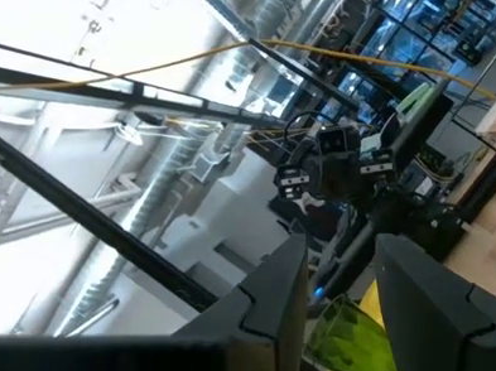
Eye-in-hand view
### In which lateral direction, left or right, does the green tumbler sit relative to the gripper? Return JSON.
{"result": "right"}

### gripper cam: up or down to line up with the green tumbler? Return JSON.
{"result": "down"}

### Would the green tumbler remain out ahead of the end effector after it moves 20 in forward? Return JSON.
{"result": false}

